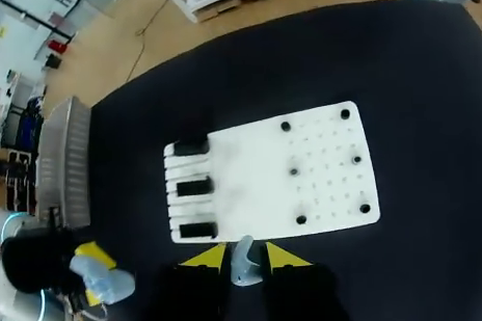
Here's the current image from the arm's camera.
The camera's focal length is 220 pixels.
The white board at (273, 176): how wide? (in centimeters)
Approx. 15.6 centimeters

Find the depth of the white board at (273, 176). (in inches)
Approx. 11.1 inches

